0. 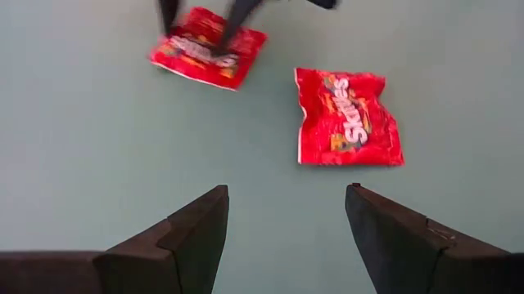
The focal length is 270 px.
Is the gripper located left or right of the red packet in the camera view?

right

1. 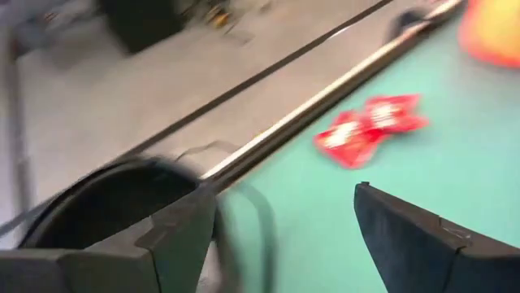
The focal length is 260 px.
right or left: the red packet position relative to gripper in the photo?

right

